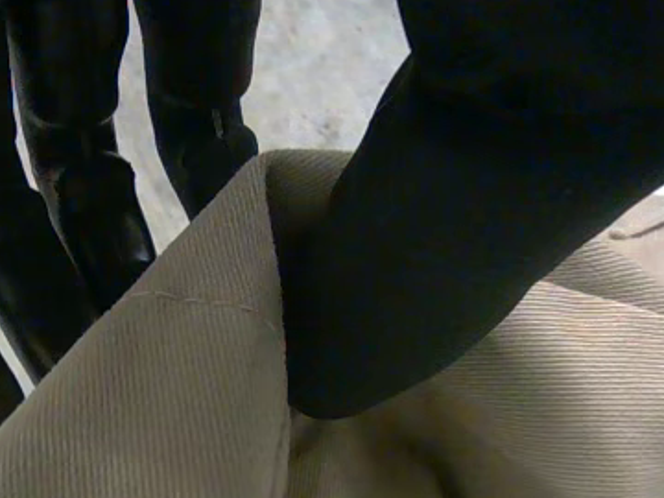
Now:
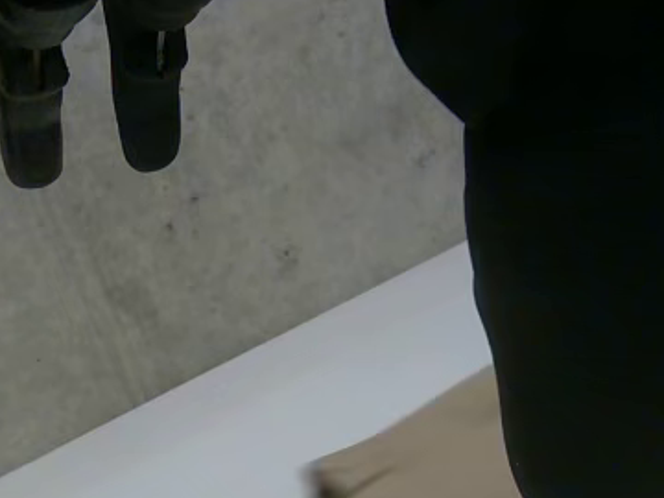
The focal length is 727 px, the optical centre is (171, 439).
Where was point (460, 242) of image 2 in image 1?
hidden
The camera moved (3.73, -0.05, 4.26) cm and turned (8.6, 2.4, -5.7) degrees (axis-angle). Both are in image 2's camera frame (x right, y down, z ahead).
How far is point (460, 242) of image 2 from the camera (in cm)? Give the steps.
Same point in image 1: hidden, so can't triangulate
Depth by eye ≈ 85.0 cm
